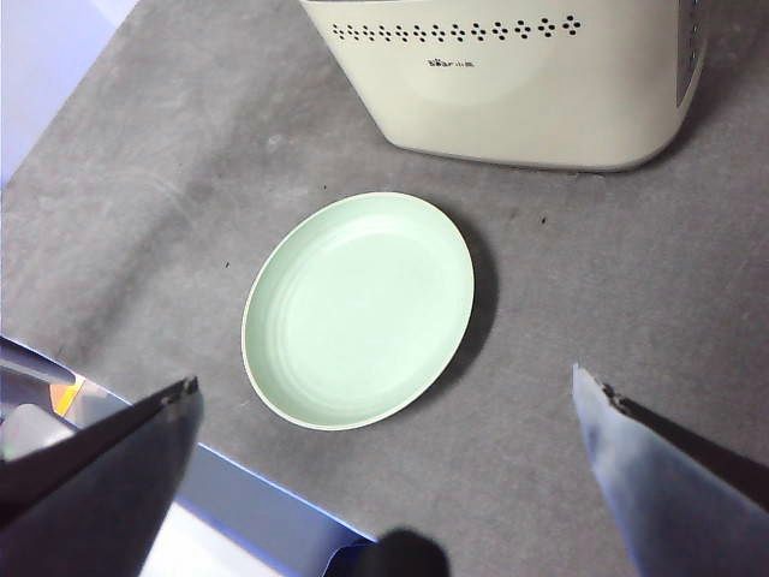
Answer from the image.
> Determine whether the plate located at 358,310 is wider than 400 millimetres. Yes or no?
no
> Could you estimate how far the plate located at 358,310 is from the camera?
about 430 millimetres
